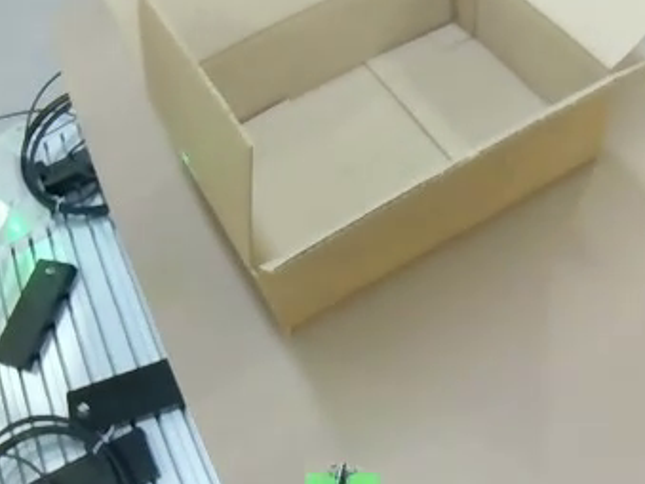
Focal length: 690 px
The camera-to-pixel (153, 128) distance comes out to 76.8 centimeters.
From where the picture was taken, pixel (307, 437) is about 53.9 centimeters away.
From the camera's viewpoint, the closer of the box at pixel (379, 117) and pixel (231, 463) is pixel (231, 463).
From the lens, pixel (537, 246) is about 59.7 centimeters away.
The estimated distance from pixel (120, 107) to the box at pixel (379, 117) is 31.6 centimeters.
